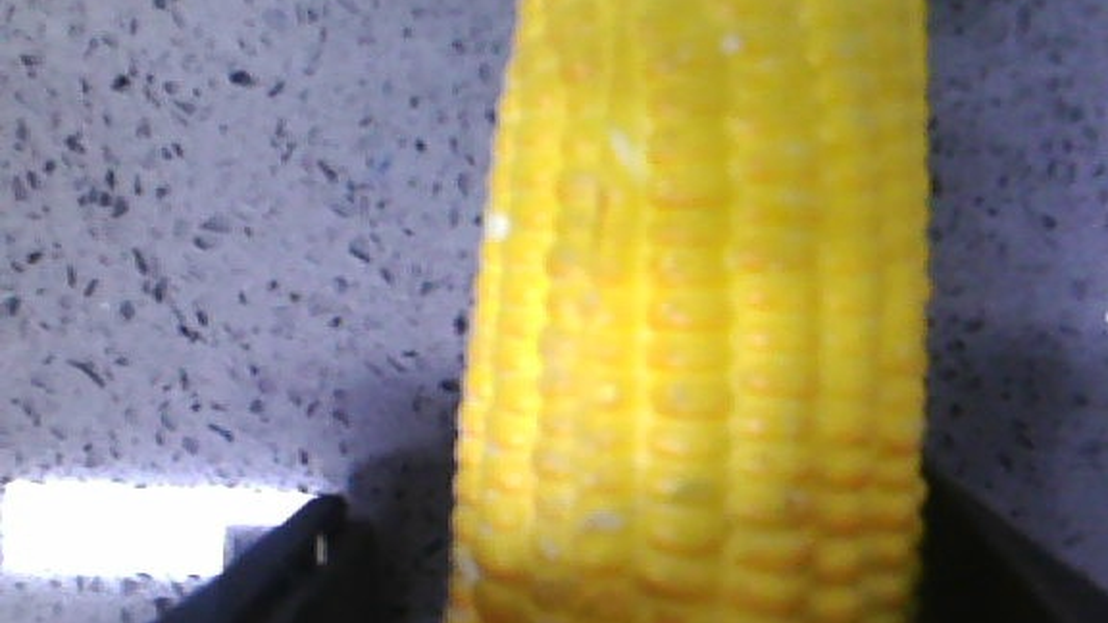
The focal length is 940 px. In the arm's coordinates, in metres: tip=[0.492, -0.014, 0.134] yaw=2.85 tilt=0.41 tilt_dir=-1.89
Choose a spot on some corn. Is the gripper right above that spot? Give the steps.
Corn: pixel (693, 339)
Where the gripper would land: (633, 556)
Error right in the image ≈ 0.006 m
Error up in the image ≈ 0.027 m
Image right, in the arm's axes = (cos(yaw), sin(yaw)) = (cos(2.85), sin(2.85)) = (-0.958, 0.287)
Image up, in the arm's axes = (-sin(yaw), cos(yaw)) = (-0.287, -0.958)
Move = error right × image right + error up × image up = 0.006 × (-0.958, 0.287) + 0.027 × (-0.287, -0.958) = (-0.013, -0.024) m
New position = tip + move = (0.492, -0.014) + (-0.013, -0.024) = (0.479, -0.038) m
Length of the move = √((-0.013)² + (-0.024)²) = 0.027 m
Lined up (within 0.02 m)? 0.027 ≥ 0.02, so no
